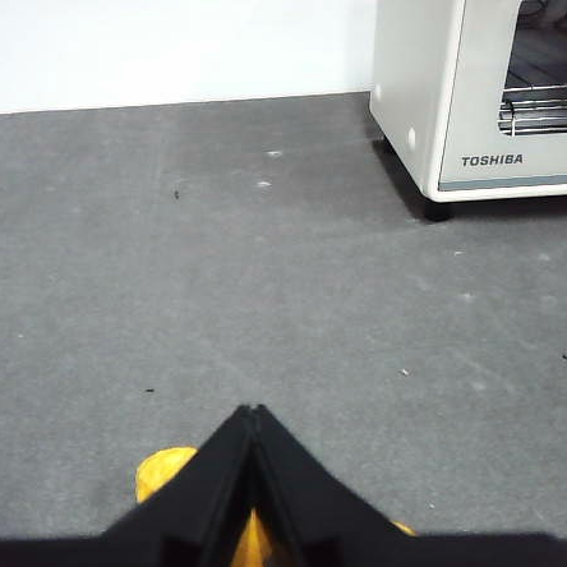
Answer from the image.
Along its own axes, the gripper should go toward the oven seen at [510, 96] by 16.1 centimeters right and 6.7 centimeters up.
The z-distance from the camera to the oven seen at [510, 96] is 36.4 centimeters.
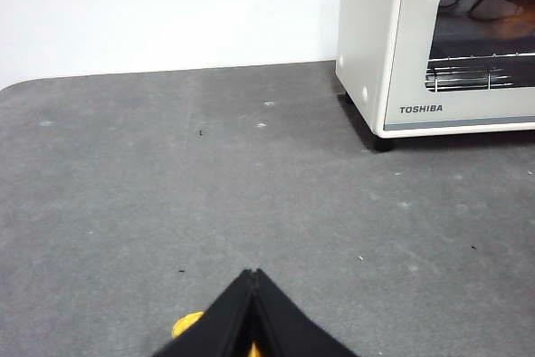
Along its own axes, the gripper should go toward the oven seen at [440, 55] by 16.5 centimeters right and 6.3 centimeters up.
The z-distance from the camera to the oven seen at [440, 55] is 36.6 centimeters.
